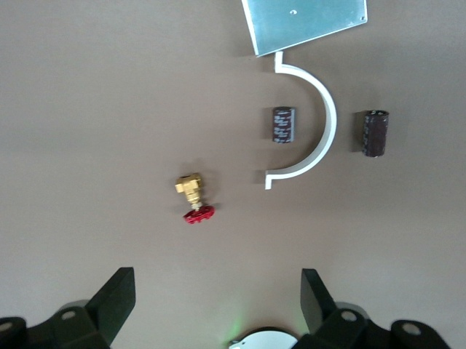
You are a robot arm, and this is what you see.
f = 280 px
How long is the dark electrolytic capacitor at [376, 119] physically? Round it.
7 centimetres
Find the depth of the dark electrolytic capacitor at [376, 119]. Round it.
38 centimetres
